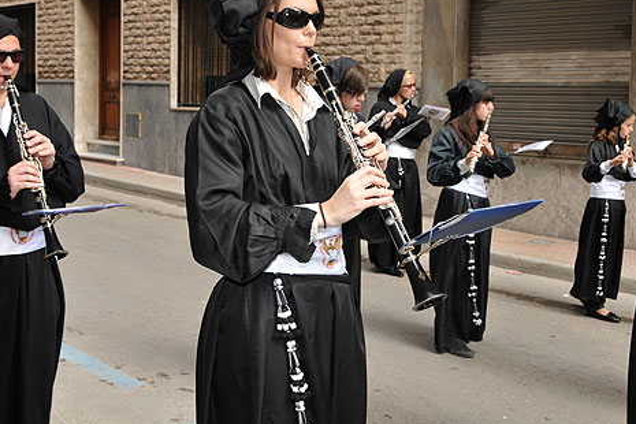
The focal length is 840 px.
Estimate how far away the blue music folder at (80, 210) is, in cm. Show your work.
Opposite edges: (23, 215), (125, 206)
Physical size ~ 38.5 cm
Size in pixels = sqrt((125 - 23)**2 + (215 - 206)**2) = 102 px
Distance = focal length * physical size / size in pixels = 840 * 38.5 / 102 = 317.1 cm
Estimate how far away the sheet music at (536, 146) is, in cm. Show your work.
Opposite edges: (514, 151), (552, 143)
Physical size ~ 29.4 cm
Size in pixels = sqrt((552 - 514)**2 + (151 - 143)**2) = 39 px
Distance = focal length * physical size / size in pixels = 840 * 29.4 / 39 = 633.2 cm
